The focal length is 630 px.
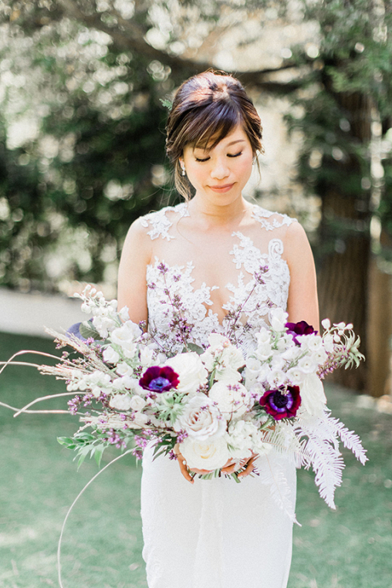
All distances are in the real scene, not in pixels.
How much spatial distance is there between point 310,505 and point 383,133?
4056 mm

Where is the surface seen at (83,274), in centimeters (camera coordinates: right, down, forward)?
(-167, -29, 943)

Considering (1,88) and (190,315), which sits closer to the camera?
(190,315)

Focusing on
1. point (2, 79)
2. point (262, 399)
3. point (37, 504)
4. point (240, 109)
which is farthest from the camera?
point (2, 79)

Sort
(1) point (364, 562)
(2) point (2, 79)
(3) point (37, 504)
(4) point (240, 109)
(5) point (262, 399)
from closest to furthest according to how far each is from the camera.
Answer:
(5) point (262, 399) < (4) point (240, 109) < (1) point (364, 562) < (3) point (37, 504) < (2) point (2, 79)

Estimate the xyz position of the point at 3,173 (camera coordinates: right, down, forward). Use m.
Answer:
(-2.71, -1.70, 8.96)

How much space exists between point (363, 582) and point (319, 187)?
4370 millimetres

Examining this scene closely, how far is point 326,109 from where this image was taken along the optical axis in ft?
20.6

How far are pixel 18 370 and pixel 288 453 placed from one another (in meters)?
6.04

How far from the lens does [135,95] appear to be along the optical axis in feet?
23.5

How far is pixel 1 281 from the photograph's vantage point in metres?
10.2

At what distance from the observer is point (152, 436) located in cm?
182

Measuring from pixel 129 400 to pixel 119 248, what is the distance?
22.4ft

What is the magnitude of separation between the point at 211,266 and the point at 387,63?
123 inches

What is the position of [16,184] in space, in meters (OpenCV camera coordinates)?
(-2.50, -1.53, 8.86)

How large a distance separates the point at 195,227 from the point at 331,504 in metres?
1.05

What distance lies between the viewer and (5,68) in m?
6.34

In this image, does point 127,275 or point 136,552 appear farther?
point 136,552

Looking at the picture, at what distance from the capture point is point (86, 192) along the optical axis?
808 centimetres

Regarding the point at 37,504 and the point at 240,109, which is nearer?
the point at 240,109

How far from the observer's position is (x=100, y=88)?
22.8 ft

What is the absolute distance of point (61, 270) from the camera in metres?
9.74

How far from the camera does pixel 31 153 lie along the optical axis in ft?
29.0
